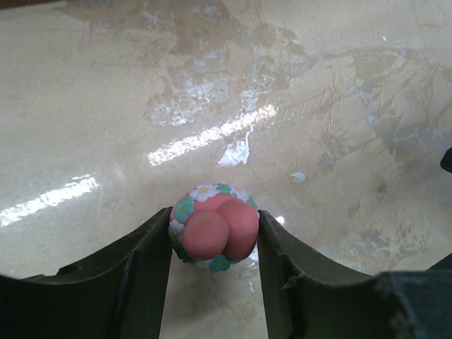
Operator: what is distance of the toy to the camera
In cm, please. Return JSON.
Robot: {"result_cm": 10.3}
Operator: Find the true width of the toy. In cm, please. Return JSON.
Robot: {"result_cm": 3.9}
